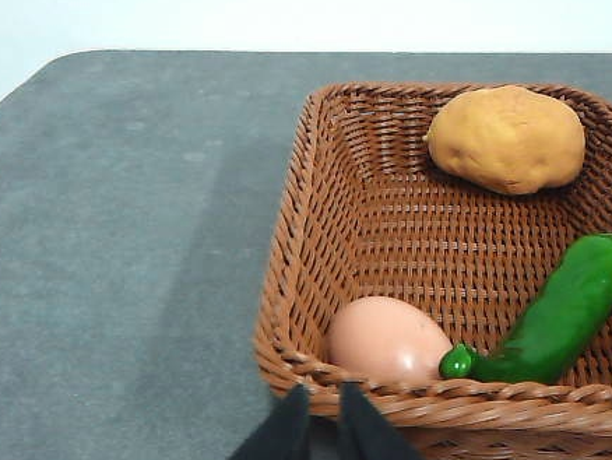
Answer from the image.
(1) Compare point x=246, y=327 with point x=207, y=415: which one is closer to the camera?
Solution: Point x=207, y=415.
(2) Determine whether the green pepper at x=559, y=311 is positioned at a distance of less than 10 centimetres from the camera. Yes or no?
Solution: No.
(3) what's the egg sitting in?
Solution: a brown wicker basket
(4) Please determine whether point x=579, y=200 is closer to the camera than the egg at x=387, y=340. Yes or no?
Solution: No.
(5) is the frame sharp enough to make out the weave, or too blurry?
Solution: sharp enough, weave is visible
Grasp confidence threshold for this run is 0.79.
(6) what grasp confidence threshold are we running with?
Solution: 0.79
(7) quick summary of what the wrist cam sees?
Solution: A brown wicker basket on a grey surface holds an egg, a green pepper and a lumpy yellow-orange item that looks like a potato, with dark gripper tips at the bottom edge.
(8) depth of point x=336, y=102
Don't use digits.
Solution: Forty-two centimetres.
